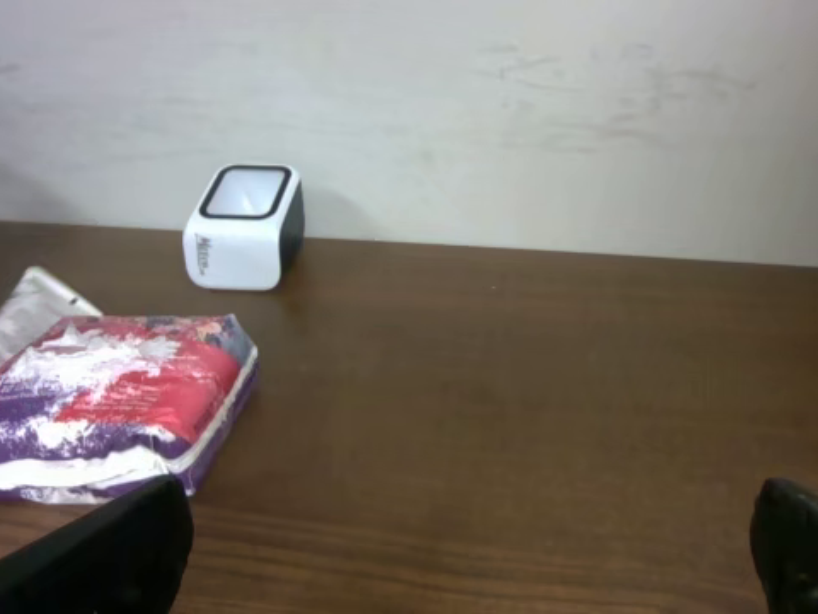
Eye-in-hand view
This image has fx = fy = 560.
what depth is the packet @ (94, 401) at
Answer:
Around 28.6 cm
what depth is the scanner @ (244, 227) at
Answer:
Around 50.2 cm
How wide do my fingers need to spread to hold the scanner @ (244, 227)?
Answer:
Around 11.3 cm
